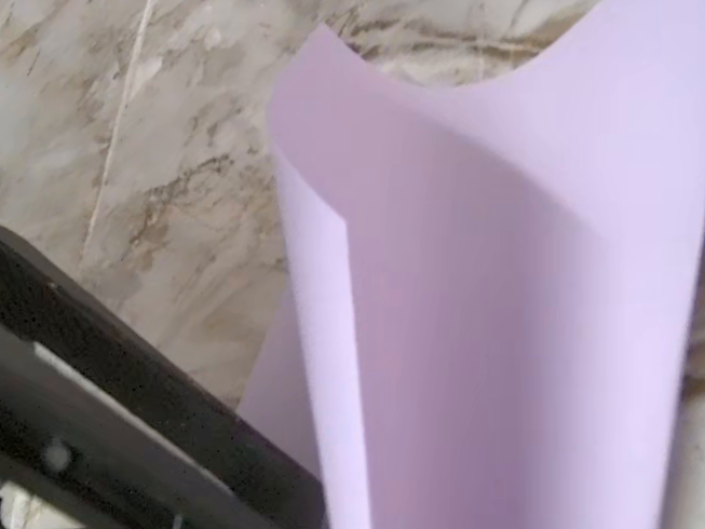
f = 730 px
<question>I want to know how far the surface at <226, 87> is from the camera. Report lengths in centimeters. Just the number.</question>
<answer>23.6</answer>
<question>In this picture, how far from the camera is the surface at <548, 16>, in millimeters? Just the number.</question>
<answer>155</answer>
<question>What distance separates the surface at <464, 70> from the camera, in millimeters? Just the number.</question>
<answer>164</answer>
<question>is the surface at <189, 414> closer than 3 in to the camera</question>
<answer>No.</answer>
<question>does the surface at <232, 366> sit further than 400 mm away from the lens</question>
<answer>No.</answer>
